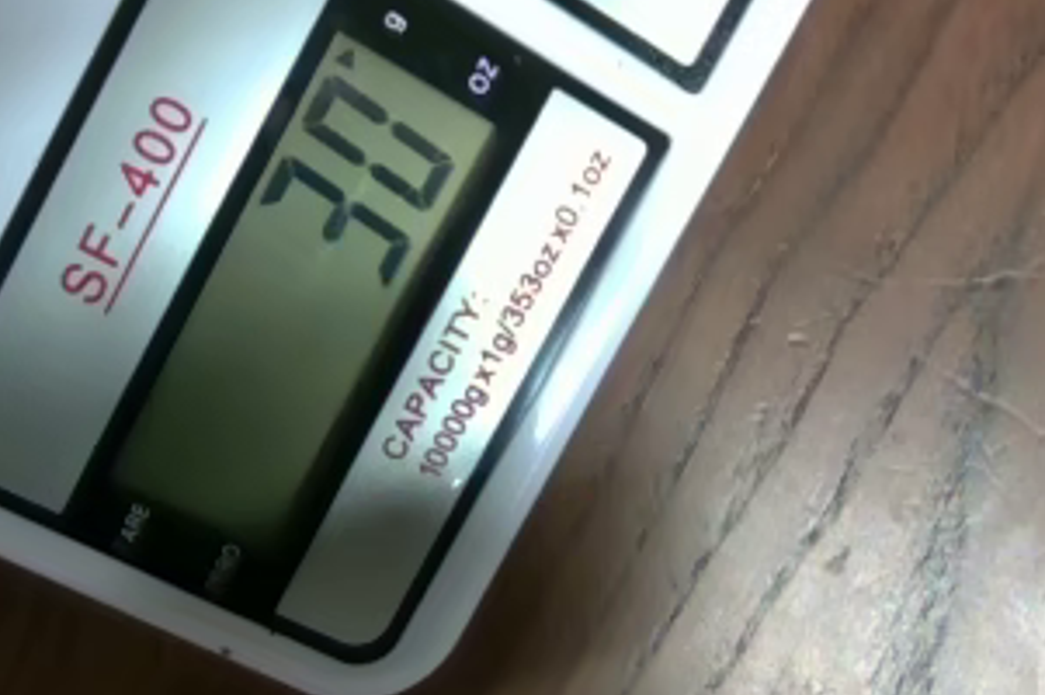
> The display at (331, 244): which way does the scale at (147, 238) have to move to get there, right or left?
right
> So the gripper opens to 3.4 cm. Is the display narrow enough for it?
Yes
